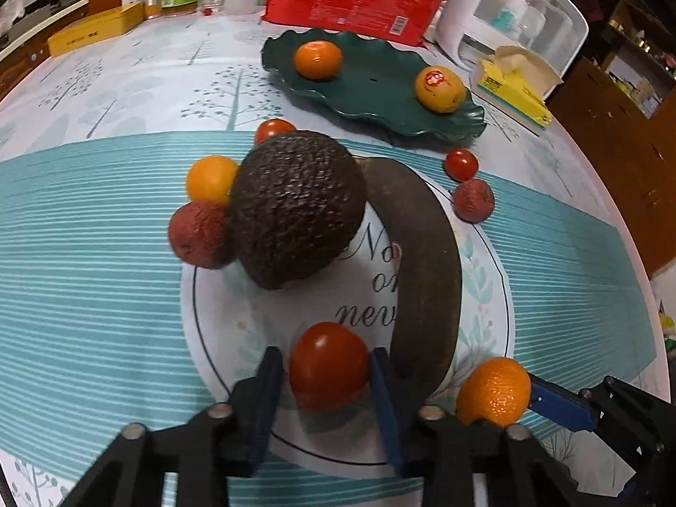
Q1. If a person described the yellow fruit located at column 439, row 88 as being to the left of the red tomato located at column 329, row 371 here, did they get it right?
A1. no

Q2. If this image were rotated a full 360 degrees, on which side of the red tomato located at column 329, row 371 would the yellow fruit located at column 439, row 88 be, right or left?
A2. right

Q3. If y coordinates were measured upward from the bottom edge of the photo, which of the red tomato located at column 329, row 371 or the brown banana would have the larger y?
A3. the brown banana

